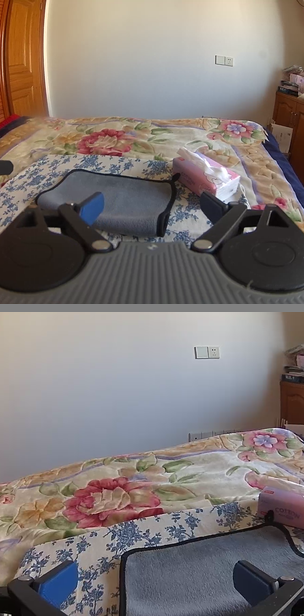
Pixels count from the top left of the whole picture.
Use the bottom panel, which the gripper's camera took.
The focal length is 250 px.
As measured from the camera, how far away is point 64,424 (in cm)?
157.9

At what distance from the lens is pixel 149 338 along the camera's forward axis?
1.486 meters

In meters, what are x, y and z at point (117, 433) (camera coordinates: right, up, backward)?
(-0.226, 0.204, -1.661)

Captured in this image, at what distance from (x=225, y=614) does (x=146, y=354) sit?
5.084 feet

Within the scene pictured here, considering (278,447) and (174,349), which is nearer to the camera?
(278,447)

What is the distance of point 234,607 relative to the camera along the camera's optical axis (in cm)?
26.6

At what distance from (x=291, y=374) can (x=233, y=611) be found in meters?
1.811

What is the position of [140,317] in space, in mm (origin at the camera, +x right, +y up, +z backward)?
(-80, 958, -1427)

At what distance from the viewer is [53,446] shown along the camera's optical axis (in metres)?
1.611

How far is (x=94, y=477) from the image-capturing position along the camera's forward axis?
813mm

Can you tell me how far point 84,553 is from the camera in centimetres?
44.7

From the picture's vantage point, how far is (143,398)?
1613mm

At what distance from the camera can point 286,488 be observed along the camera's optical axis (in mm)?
424

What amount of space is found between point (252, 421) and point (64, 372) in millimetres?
1361

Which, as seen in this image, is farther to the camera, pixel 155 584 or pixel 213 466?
pixel 213 466

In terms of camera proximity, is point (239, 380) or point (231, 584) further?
point (239, 380)

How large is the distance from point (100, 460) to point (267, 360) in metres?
1.484

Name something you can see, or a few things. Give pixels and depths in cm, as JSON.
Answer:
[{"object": "pink tissue pack", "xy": [296, 511], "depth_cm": 41.6}, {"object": "grey towel", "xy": [209, 575], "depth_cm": 34.3}, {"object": "floral blanket", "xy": [104, 501], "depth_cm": 67.7}, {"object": "blue-flowered cloth", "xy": [155, 531], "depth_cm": 48.8}]
